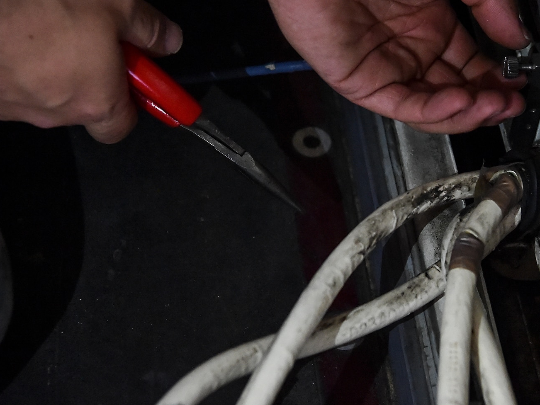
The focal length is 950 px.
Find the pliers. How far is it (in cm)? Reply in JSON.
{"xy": [189, 116], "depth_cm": 58.2}
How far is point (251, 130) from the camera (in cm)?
73.4
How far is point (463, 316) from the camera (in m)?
0.470
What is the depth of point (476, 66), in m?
0.640
